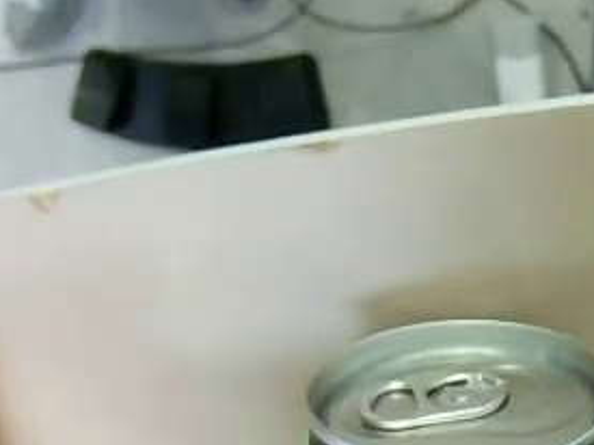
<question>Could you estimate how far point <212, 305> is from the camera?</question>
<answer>15.5 cm</answer>
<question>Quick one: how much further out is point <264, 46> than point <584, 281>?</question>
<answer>80.9 cm</answer>
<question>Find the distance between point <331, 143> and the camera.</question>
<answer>14.4 cm</answer>
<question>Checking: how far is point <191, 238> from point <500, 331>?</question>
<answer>6.1 cm</answer>
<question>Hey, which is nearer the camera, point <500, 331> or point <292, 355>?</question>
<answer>point <500, 331></answer>
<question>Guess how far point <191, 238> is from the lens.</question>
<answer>15.2 cm</answer>
